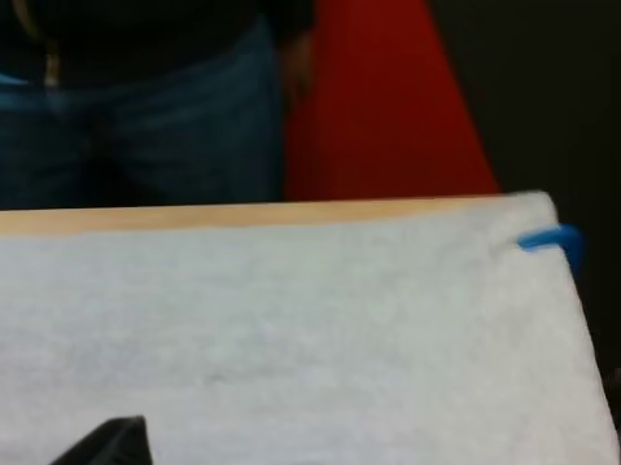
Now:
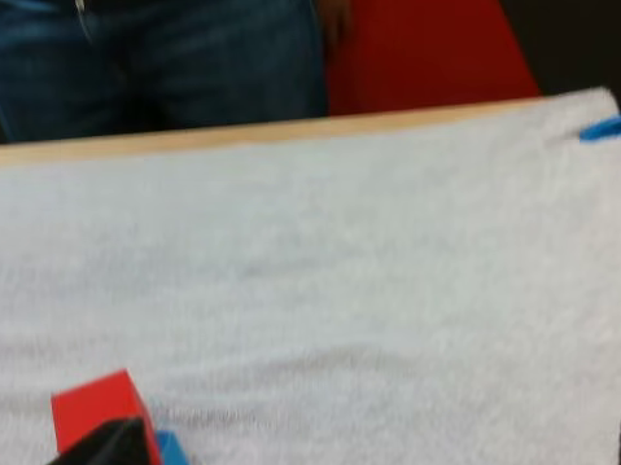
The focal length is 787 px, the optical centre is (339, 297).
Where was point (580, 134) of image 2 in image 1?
[520, 242]
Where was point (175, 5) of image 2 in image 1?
[143, 86]
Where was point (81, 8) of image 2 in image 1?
[50, 84]
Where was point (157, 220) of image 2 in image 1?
[126, 312]
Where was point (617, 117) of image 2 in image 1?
[555, 227]
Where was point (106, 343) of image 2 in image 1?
hidden
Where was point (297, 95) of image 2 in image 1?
[257, 166]
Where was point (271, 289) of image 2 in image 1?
[236, 396]
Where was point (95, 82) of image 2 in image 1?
[60, 148]
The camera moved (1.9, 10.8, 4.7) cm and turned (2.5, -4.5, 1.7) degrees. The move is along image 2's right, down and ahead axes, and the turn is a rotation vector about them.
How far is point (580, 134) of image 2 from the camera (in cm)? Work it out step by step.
Match in image 1: (520, 242)
Lens distortion: small
Corrected for the turn = (520, 242) rotated by (-2.5, 4.5, -1.7) degrees = (585, 269)
Parallax in y = 269 - 134 = 135 px
Pixels from centre = 269 - 297 = -28 px
Depth = (focal length * move down - pixels from centre * move ahead) / parallax = (787 * 10.8 - (-28) * 4.7) / 135 = (8499.6 - (-131.6)) / 135 = 8631.2 / 135 = 63.9 cm
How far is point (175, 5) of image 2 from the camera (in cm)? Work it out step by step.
Match in image 1: (143, 86)
Lens distortion: small
Corrected for the turn = (143, 86) rotated by (-2.5, 4.5, -1.7) degrees = (204, 130)
Parallax in y = 130 - 5 = 125 px
Pixels from centre = 130 - 297 = -167 px
Depth = (focal length * move down - pixels from centre * move ahead) / parallax = (787 * 10.8 - (-167) * 4.7) / 125 = (8499.6 - (-784.9)) / 125 = 9284.5 / 125 = 74.3 cm
